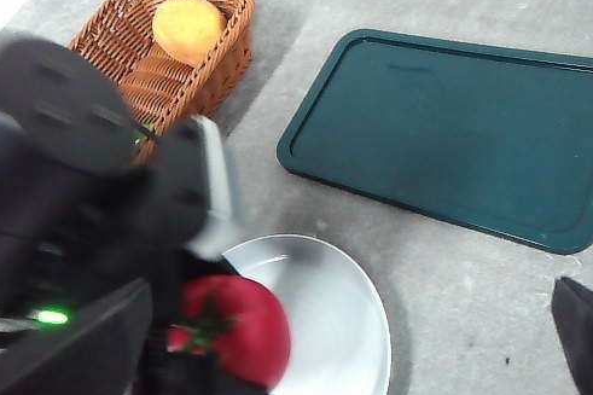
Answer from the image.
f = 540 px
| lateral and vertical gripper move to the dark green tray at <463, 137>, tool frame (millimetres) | right: 88; down: 63 |
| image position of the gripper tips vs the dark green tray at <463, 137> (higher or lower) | lower |
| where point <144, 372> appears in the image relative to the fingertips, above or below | below |
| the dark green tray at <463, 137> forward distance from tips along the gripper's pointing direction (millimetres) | 304 |
